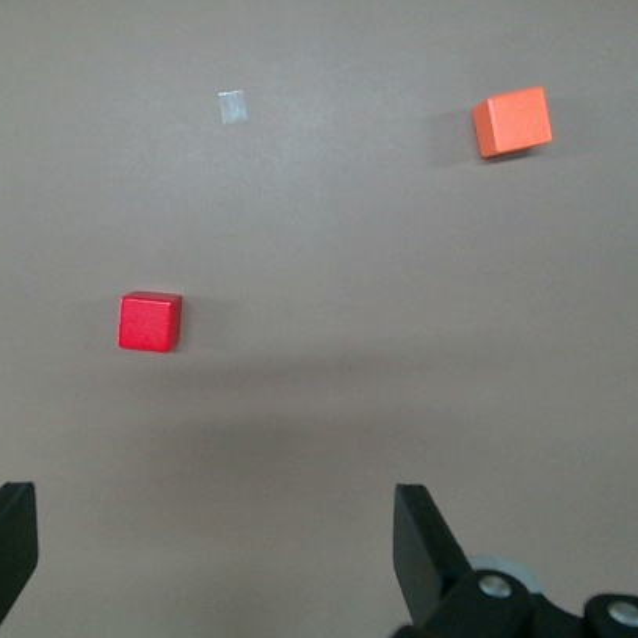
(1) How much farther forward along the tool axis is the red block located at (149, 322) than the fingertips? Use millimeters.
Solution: 395
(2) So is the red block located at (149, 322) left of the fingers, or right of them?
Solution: left
